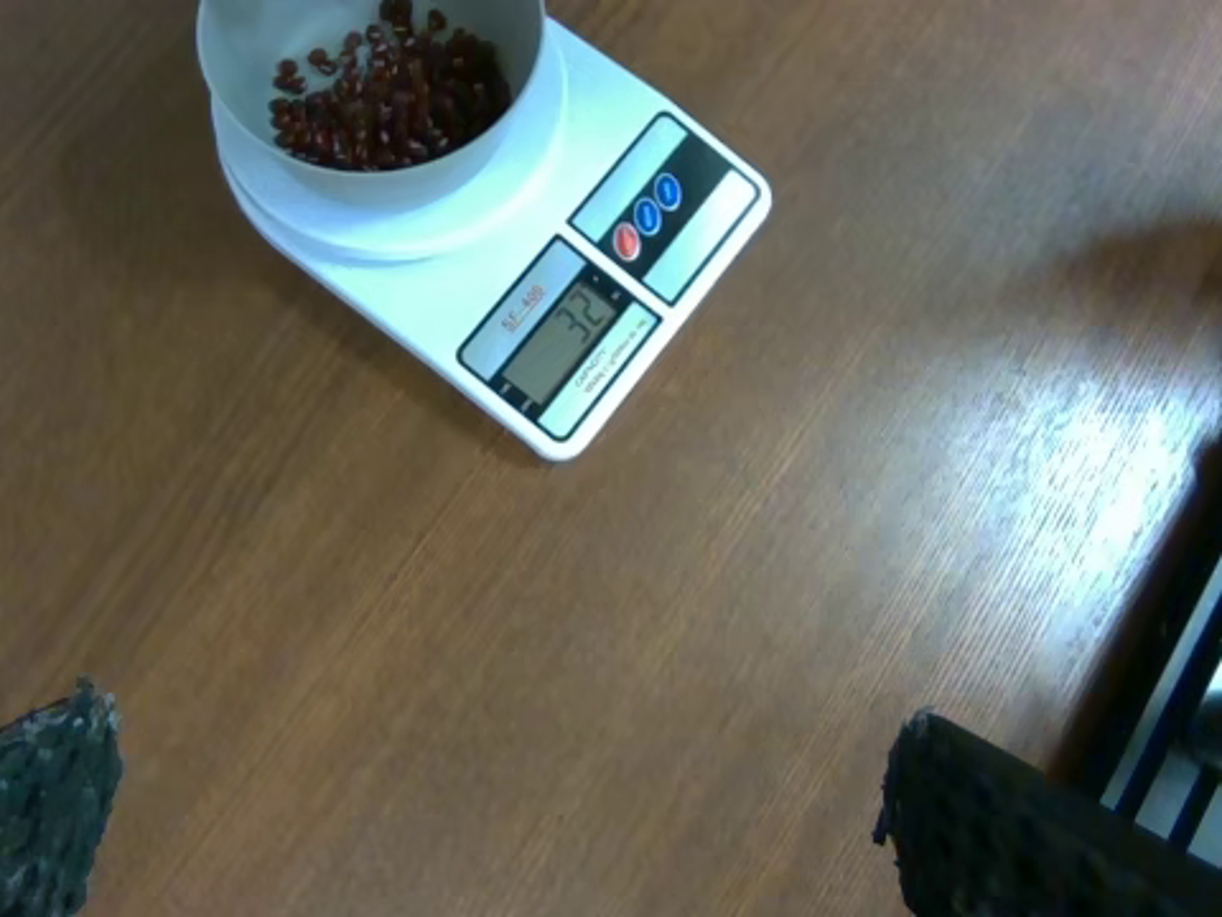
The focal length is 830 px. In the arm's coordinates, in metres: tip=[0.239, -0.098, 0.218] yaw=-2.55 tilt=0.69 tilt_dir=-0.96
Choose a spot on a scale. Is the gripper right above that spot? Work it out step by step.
Scale: pixel (533, 281)
Going straight down, the gripper lands at: (519, 684)
Error right in the picture ~ 0.003 m
Error up in the picture ~ 0.157 m
Picture right, in the arm's axes = (cos(yaw), sin(yaw)) = (cos(-2.55), sin(-2.55)) = (-0.830, -0.558)
Picture up, in the arm's axes = (-sin(yaw), cos(yaw)) = (0.558, -0.830)
Move = error right * picture right + error up * picture up = 0.003 * (-0.830, -0.558) + 0.157 * (0.558, -0.830) = (0.085, -0.132) m
New position = tip + move = (0.239, -0.098) + (0.085, -0.132) = (0.324, -0.230) m
Distance to move = sqrt(0.085**2 + (-0.132)**2) = 0.157 m
Lined up (within 0.02 m)? 0.157 >= 0.02, so no
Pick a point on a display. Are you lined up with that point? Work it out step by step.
Display: pixel (579, 319)
Going straight down, the gripper lands at: (519, 684)
Error right in the picture ~ 0.022 m
Error up in the picture ~ 0.143 m
Picture right, in the arm's axes = (cos(yaw), sin(yaw)) = (cos(-2.55), sin(-2.55)) = (-0.830, -0.558)
Picture up, in the arm's axes = (-sin(yaw), cos(yaw)) = (0.558, -0.830)
Move = error right * picture right + error up * picture up = 0.022 * (-0.830, -0.558) + 0.143 * (0.558, -0.830) = (0.062, -0.131) m
New position = tip + move = (0.239, -0.098) + (0.062, -0.131) = (0.301, -0.229) m
Distance to move = sqrt(0.062**2 + (-0.131)**2) = 0.145 m
Lined up (within 0.02 m)? 0.145 >= 0.02, so no
